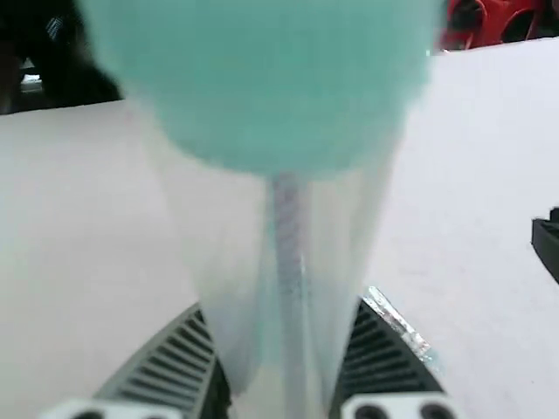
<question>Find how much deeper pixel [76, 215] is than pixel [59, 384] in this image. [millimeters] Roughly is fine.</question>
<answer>About 91 millimetres</answer>
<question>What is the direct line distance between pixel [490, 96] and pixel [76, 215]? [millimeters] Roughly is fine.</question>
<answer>About 465 millimetres</answer>
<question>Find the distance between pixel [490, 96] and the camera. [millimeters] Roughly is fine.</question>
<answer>About 472 millimetres</answer>
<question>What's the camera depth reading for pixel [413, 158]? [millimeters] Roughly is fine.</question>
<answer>About 395 millimetres</answer>
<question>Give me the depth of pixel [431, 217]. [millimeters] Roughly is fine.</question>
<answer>About 343 millimetres</answer>
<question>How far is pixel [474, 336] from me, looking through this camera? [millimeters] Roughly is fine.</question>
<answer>About 270 millimetres</answer>
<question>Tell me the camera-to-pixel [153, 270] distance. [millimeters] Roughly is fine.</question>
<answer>About 296 millimetres</answer>
